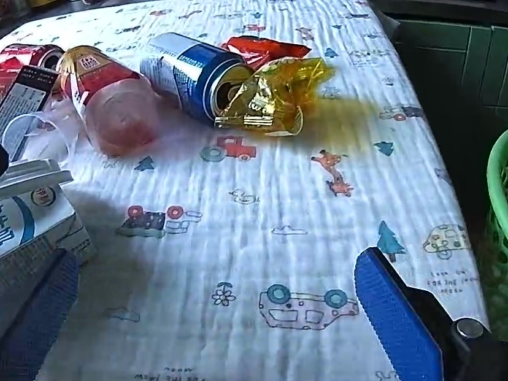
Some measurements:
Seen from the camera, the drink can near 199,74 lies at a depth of 30 cm.
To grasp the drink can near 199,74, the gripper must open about 6 cm.
